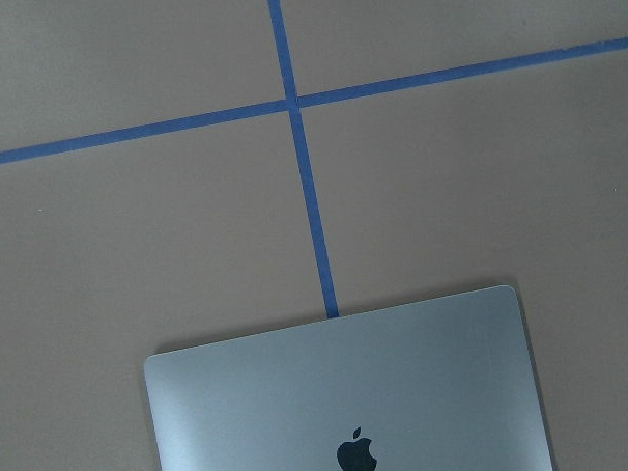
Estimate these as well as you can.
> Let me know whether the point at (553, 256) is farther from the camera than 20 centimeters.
yes
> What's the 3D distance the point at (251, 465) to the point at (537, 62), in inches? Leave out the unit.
16.5
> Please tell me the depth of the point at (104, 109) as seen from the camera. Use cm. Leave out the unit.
41.7
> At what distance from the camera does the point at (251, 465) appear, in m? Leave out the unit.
0.392
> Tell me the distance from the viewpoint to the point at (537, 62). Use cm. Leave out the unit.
41.7
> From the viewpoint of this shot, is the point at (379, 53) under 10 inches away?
no
